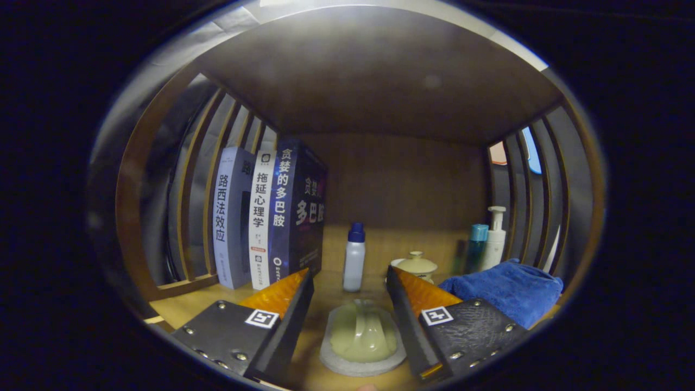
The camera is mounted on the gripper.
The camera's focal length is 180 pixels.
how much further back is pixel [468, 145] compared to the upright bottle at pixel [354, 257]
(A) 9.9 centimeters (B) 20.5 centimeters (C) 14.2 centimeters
(A) 9.9 centimeters
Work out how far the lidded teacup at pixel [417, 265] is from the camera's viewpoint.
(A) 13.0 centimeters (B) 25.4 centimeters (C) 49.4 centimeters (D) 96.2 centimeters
(B) 25.4 centimeters
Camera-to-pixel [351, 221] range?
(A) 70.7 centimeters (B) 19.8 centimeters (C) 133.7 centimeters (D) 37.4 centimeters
(D) 37.4 centimeters
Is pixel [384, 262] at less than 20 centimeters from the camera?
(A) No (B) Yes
(A) No
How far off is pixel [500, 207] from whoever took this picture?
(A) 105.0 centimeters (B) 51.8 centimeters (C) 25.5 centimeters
(C) 25.5 centimeters
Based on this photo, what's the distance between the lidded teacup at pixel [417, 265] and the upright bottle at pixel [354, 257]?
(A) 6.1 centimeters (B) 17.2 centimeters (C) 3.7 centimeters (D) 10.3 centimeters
(D) 10.3 centimeters
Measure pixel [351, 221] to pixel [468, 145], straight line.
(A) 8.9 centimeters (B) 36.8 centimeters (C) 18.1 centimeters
(B) 36.8 centimeters
